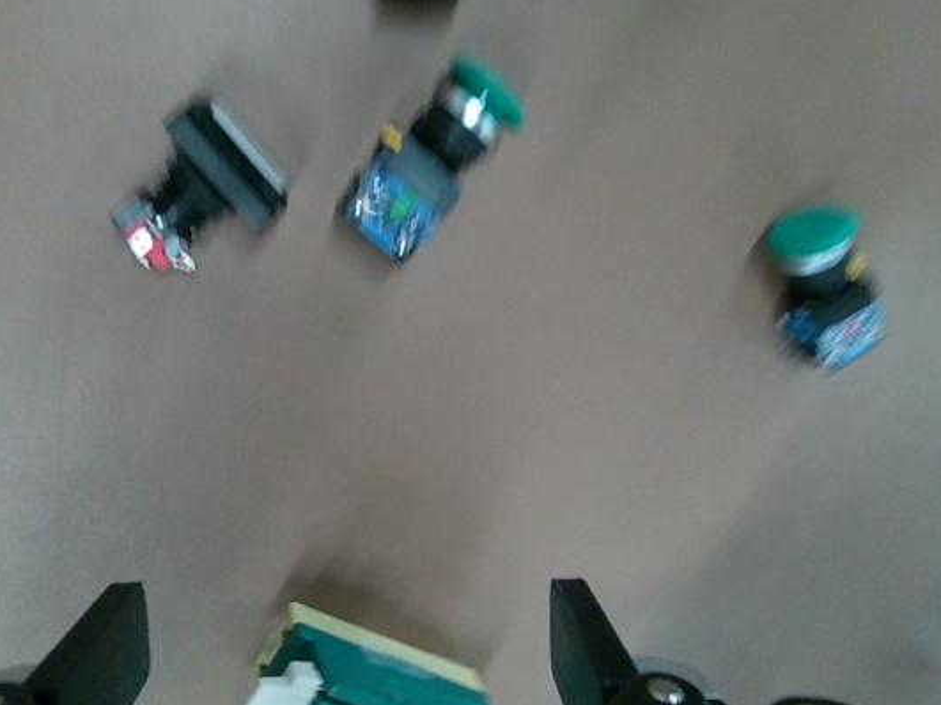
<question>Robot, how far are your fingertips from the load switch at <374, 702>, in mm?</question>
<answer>The load switch at <374, 702> sits 189 millimetres from the gripper's fingertips.</answer>
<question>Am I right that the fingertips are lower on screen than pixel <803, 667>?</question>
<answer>No.</answer>
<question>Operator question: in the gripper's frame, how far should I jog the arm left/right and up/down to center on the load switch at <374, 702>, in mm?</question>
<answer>In the tool frame, pointing the fingers straight at the load switch at <374, 702> calls for a shift of 3 millimetres to the right and 125 millimetres down.</answer>
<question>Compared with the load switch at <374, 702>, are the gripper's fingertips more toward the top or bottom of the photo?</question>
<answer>The gripper's fingertips are nearer the top of the photo than the load switch at <374, 702>.</answer>
